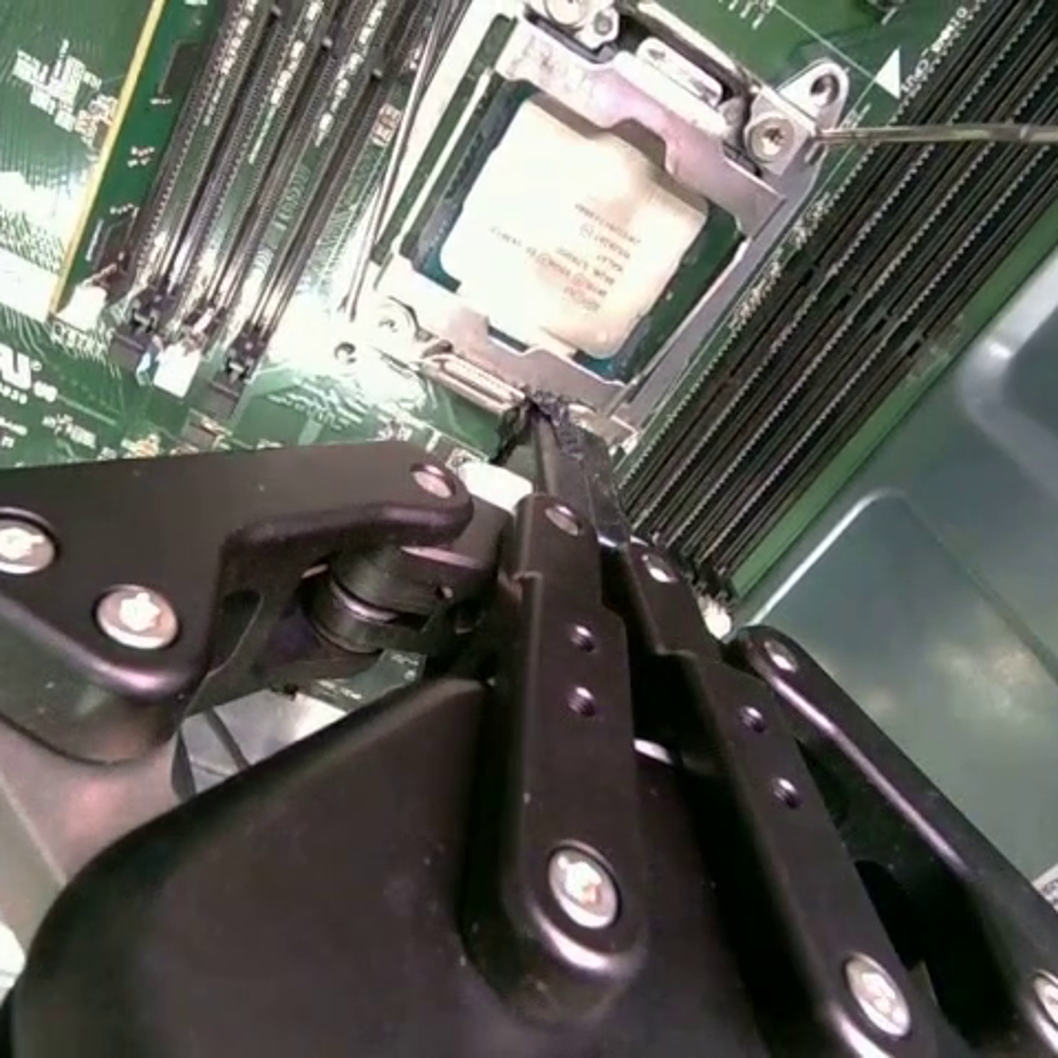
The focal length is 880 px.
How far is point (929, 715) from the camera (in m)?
0.164
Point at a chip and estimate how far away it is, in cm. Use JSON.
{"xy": [574, 230], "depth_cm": 17.4}
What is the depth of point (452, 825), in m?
0.075
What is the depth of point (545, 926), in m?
0.061
